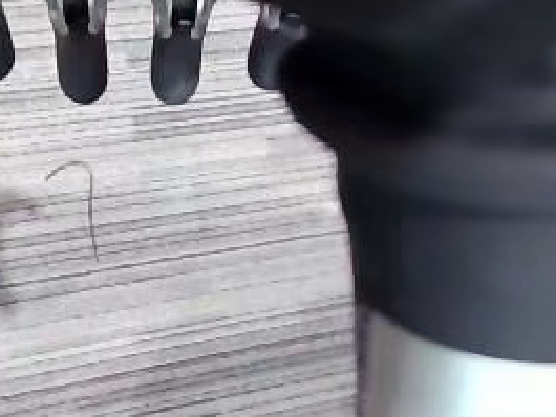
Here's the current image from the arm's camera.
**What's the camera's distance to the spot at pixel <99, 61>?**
approx. 17.5 cm

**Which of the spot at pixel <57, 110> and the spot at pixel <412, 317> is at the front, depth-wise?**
the spot at pixel <412, 317>

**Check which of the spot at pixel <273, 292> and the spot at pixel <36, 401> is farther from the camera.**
the spot at pixel <273, 292>

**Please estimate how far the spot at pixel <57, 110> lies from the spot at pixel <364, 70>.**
approx. 53.1 cm

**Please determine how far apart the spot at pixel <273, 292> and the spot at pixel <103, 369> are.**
approx. 18.1 cm

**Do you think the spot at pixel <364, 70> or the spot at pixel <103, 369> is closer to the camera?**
the spot at pixel <364, 70>

